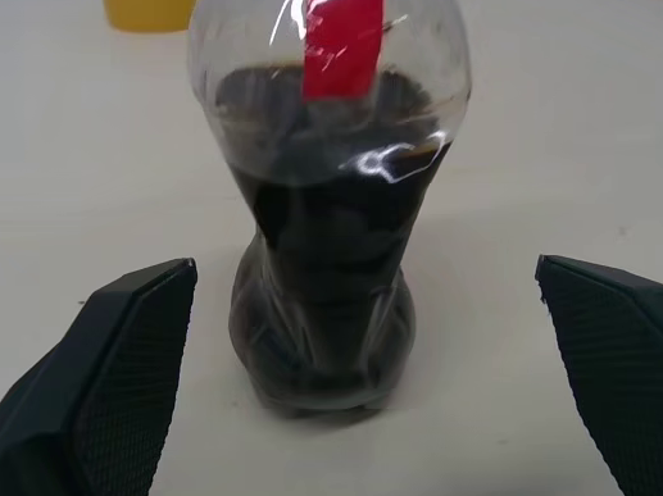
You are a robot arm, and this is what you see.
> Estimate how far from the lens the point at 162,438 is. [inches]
3.2 in
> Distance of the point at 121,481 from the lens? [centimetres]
6.7 cm
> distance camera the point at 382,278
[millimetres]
109 mm
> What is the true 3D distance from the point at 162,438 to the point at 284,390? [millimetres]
53 mm
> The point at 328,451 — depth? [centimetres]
13.8 cm
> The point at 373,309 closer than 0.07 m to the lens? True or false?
false
